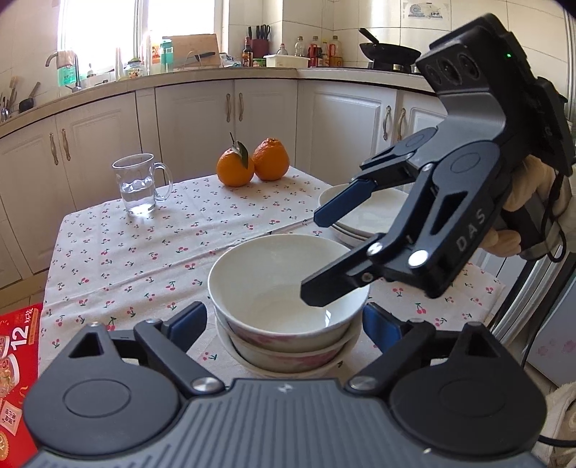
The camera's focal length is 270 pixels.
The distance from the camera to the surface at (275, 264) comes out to 0.209 meters.
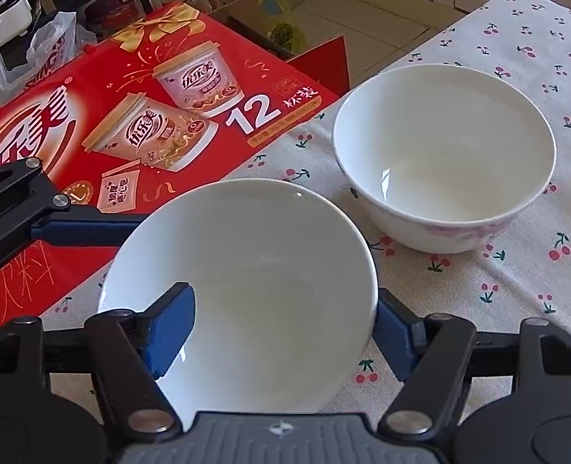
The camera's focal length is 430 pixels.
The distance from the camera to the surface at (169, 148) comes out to 0.346 meters.
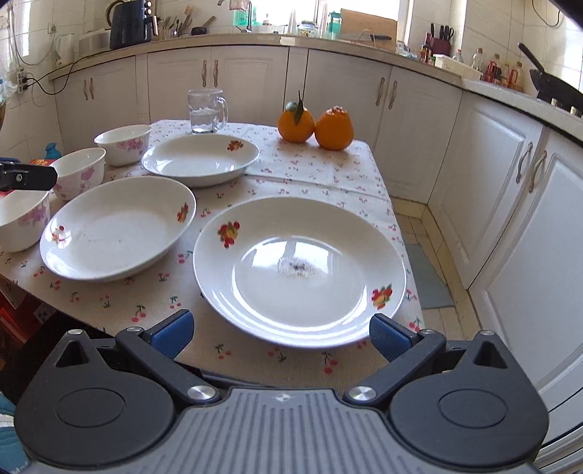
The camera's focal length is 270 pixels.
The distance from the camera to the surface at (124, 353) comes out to 0.071 meters.
